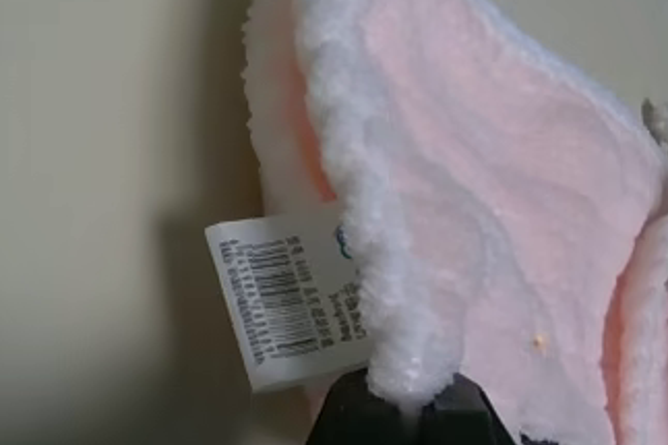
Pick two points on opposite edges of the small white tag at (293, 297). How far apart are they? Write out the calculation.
Real size ≈ 2.4 cm
Opposite edges: (269, 218), (317, 377)
Size in the image = √((317 − 269)² + (377 − 218)²) = 166 px
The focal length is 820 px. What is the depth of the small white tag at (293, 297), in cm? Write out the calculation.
Depth = focal length × real size ÷ size in the image = 820 × 2.4 ÷ 166 = 11.9 cm
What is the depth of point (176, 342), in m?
0.138
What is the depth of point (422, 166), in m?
0.131
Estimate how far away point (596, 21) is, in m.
0.300
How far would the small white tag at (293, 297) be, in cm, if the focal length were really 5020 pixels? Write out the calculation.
Depth = focal length × real size ÷ size in the image = 5020 × 2.4 ÷ 166 = 72.6 cm
